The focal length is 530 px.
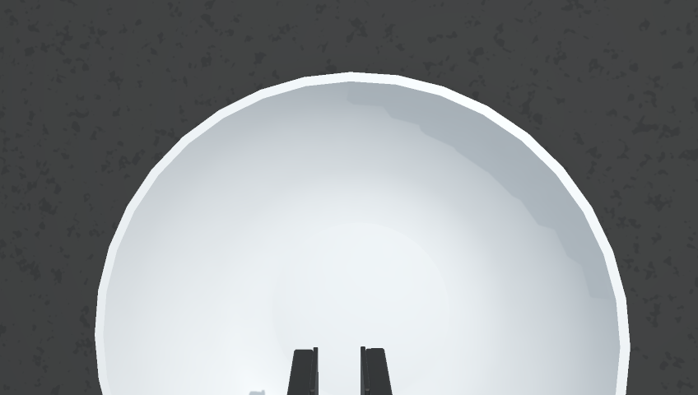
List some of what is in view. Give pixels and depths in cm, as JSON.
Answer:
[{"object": "bowl", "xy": [360, 253], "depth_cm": 21.3}]

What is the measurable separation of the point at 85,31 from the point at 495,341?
213 millimetres

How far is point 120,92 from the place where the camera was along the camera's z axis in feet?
0.738

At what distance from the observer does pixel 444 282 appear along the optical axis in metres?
0.210

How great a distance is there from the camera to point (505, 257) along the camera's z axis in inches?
7.79

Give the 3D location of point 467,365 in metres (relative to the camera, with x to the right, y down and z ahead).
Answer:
(0.047, 0.066, 0.208)

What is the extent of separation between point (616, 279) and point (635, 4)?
0.113 meters

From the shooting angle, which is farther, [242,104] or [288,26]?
[288,26]

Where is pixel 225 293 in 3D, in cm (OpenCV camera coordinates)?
(-4.9, 3.9, 21.2)

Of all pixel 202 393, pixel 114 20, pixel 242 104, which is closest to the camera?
pixel 242 104

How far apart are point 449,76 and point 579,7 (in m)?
0.057

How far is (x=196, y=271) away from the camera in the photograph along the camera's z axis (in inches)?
8.06

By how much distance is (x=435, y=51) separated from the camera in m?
0.213

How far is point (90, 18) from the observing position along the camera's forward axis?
0.226m

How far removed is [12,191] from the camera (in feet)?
0.754

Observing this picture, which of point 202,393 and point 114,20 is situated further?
point 114,20

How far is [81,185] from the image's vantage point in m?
0.227

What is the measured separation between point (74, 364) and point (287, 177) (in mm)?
126
